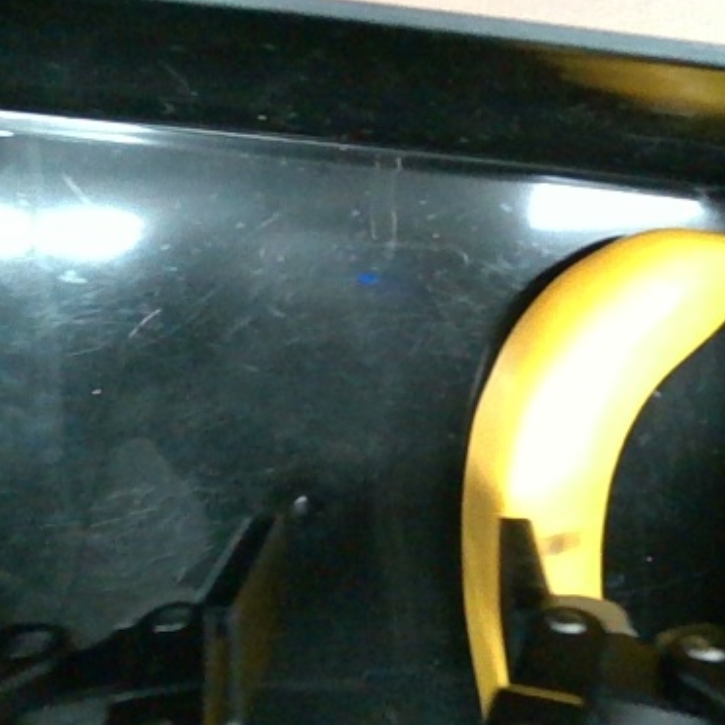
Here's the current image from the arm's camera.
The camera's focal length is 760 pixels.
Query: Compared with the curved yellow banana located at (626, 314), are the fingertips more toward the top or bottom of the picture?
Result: bottom
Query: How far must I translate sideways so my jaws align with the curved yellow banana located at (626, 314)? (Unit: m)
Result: 0.060 to the right
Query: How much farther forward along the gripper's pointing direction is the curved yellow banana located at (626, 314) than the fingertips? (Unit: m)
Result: 0.036
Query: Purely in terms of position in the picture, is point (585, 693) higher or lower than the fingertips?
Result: lower
